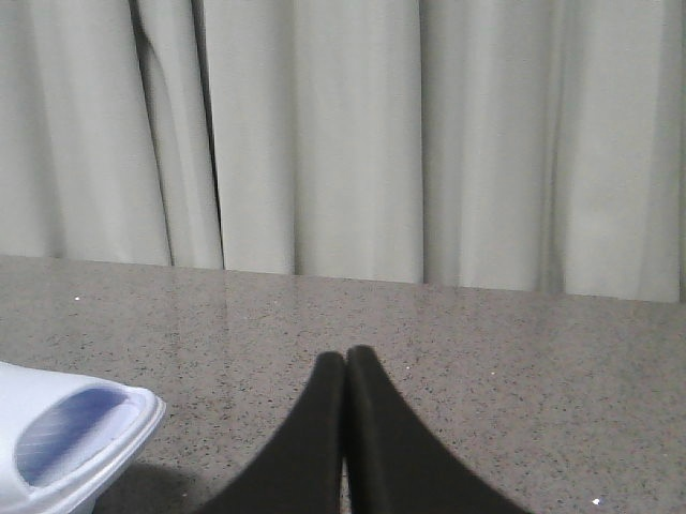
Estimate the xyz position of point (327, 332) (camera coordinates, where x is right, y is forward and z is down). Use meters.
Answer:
(-0.020, 0.524, 0.087)

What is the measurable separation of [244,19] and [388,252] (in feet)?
1.033

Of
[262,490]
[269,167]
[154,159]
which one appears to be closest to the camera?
[262,490]

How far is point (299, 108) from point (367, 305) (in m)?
0.256

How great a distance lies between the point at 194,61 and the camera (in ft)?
2.060

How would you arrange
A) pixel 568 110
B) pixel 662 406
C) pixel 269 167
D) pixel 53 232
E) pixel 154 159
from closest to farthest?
1. pixel 662 406
2. pixel 568 110
3. pixel 269 167
4. pixel 154 159
5. pixel 53 232

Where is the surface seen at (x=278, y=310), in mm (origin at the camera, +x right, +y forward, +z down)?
(-75, 573, 70)

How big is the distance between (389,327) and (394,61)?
290mm

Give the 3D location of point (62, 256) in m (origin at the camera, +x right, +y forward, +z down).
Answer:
(-0.407, 0.757, 0.015)

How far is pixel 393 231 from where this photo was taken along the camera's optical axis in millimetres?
636

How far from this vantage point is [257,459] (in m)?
0.074

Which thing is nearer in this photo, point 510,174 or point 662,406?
point 662,406

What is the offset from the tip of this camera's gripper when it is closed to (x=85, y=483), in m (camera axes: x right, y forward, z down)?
(-0.110, 0.104, 0.068)

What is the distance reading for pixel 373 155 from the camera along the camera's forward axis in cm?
61.8

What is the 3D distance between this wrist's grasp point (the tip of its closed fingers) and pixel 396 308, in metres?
0.465

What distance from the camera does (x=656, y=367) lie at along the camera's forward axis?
0.464m

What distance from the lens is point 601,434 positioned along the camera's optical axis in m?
0.377

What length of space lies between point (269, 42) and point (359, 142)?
0.504ft

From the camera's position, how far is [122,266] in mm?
705

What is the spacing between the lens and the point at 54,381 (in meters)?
0.278

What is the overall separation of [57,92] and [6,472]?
611 millimetres

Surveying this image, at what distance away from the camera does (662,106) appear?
0.553 meters

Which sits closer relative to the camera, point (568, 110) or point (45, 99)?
point (568, 110)

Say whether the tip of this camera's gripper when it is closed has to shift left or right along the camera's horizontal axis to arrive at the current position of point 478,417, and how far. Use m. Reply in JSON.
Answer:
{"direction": "right", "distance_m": 0.098}

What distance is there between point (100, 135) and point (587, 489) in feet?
2.144

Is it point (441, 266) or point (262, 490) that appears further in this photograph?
point (441, 266)

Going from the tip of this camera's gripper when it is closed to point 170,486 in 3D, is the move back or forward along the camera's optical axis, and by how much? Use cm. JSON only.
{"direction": "forward", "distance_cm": 20.9}
